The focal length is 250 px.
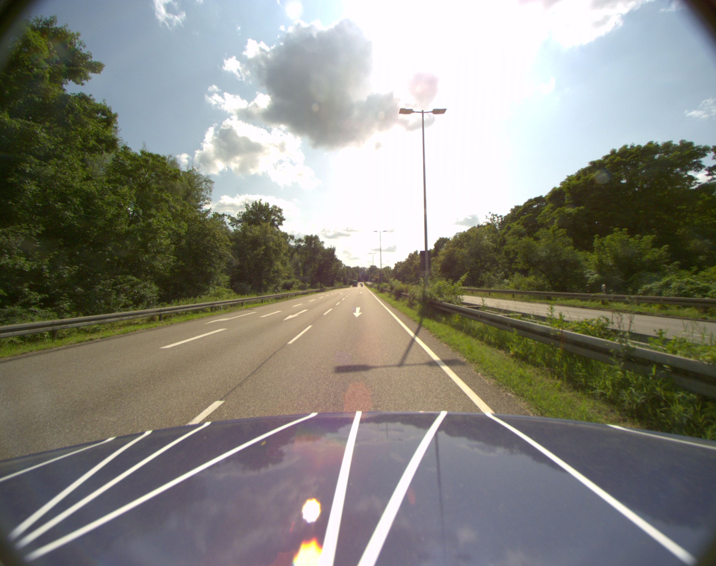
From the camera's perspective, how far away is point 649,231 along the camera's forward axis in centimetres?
2834

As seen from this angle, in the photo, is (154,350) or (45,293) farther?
(45,293)

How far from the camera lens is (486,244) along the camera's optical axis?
46.4 m

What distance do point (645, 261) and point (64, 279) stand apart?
1241 inches

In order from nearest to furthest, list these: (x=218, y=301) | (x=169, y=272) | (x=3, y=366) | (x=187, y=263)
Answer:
1. (x=3, y=366)
2. (x=218, y=301)
3. (x=187, y=263)
4. (x=169, y=272)

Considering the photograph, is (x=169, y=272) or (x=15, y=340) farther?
(x=169, y=272)

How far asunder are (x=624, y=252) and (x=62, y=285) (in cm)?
3296

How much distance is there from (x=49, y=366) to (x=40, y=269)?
272 inches

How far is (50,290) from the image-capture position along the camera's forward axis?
34.4ft

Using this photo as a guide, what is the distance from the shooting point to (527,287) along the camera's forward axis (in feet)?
81.7

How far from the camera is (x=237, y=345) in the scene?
7406mm

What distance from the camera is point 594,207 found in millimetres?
29080

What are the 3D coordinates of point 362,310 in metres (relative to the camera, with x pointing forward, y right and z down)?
(15.59, 0.17, 1.51)

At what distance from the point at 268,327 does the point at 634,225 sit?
43.8 m

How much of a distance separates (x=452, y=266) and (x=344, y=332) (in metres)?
39.9

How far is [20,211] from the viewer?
412 inches

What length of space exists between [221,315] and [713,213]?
4833 centimetres

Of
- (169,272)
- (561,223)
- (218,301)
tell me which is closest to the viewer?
(218,301)

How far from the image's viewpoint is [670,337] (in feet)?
23.5

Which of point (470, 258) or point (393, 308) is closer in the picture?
point (393, 308)

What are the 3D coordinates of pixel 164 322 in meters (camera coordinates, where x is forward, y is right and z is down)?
(12.02, -9.31, 1.77)

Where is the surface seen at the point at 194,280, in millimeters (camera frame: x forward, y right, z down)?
(19694, -12929, -399)

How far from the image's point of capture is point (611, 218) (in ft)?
92.3
